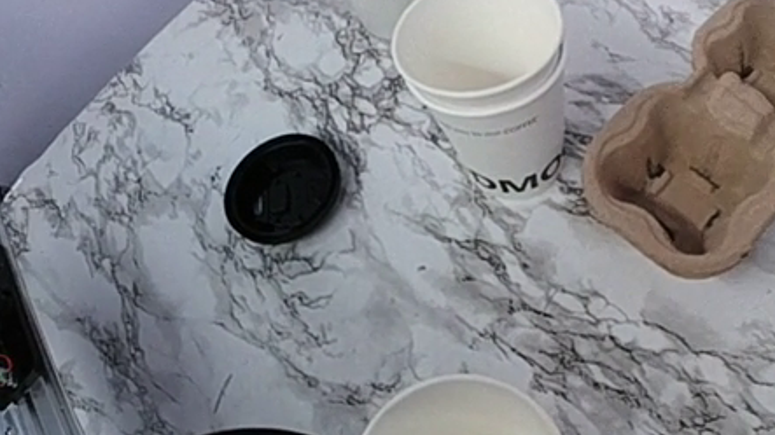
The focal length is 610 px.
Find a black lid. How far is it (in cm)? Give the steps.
Position in the image: (282, 191)
Edges: (240, 232), (326, 147)
Size in pixels = sqrt((326 - 240)**2 + (232 - 147)**2) = 121 px
Real size ~ 8.7 cm
Distance = focal length * real size / size in pixels = 610 * 8.7 / 121 = 43.9 cm
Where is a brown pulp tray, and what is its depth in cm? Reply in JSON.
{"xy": [686, 172], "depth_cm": 31.5}
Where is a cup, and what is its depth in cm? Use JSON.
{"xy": [480, 55], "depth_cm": 33.2}
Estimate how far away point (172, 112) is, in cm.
55.3
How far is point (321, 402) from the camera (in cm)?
37.6
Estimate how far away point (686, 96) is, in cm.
29.6
